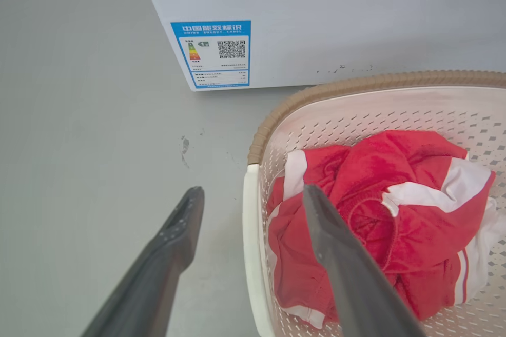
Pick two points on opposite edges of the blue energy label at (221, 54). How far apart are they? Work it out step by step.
True size ≈ 7.3 cm
Edge pixels: (182, 56), (249, 54)
Apparent size = √((249 − 182)² + (56 − 54)²) = 67 px
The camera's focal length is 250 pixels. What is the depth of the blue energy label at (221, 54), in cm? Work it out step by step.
Depth = focal length × true size ÷ apparent size = 250 × 7.3 ÷ 67 = 27.2 cm
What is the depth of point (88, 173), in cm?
36.0
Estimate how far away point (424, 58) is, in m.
0.30
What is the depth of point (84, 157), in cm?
36.6
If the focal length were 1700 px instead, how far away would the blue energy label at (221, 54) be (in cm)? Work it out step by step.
Depth = focal length × true size ÷ apparent size = 1700 × 7.3 ÷ 67 = 185.2 cm
